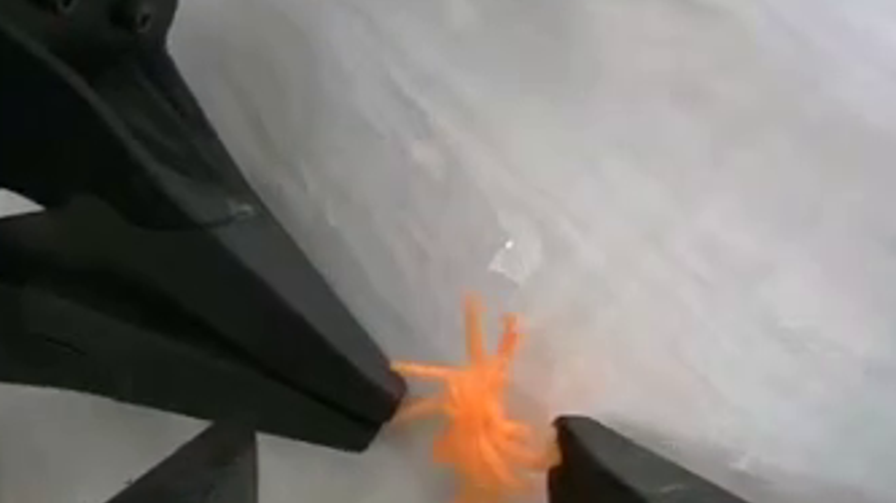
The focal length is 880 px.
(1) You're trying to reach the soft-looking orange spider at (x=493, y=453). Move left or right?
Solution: Right for the soft-looking orange spider at (x=493, y=453).
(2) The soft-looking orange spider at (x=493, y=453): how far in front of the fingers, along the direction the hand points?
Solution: I'd say 1.5 cm.
